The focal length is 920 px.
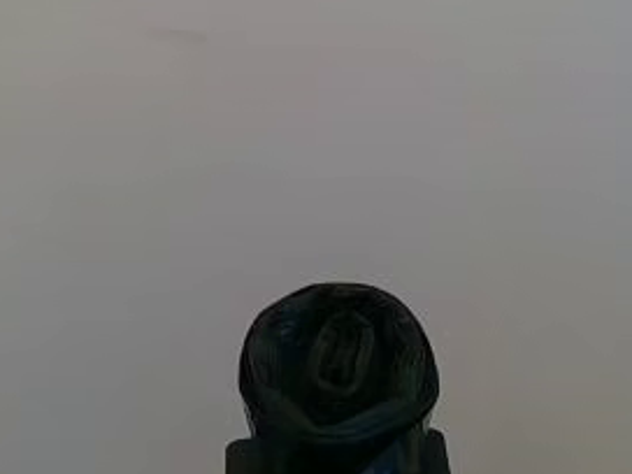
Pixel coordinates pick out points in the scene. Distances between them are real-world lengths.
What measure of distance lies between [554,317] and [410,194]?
0.283ft

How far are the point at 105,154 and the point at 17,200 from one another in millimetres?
77

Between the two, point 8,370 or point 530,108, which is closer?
point 530,108

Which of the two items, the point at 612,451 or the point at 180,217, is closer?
the point at 612,451

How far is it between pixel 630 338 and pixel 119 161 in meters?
0.285

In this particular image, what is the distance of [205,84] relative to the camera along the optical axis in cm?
47.6

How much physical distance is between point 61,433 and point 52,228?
132mm

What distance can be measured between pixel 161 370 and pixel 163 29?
0.193 meters

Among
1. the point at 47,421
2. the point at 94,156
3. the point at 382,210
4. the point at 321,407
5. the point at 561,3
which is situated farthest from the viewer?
the point at 47,421

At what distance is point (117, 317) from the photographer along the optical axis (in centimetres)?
53.8

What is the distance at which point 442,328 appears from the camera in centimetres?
44.0

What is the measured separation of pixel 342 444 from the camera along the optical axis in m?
0.146

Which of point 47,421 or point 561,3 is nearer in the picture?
point 561,3

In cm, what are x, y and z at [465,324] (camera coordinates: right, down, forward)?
(7.0, 4.1, 43.4)

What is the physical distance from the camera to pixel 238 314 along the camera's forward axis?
19.53 inches

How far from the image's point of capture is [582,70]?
0.384 m

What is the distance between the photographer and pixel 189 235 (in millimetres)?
501

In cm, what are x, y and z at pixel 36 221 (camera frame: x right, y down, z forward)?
(-16.8, -0.9, 55.1)

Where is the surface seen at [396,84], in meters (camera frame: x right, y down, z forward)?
(0.038, -0.072, 0.426)

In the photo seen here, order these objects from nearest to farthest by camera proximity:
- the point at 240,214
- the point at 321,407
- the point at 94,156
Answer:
the point at 321,407, the point at 240,214, the point at 94,156

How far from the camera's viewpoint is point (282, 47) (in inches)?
17.76

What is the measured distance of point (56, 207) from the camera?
1.775 ft
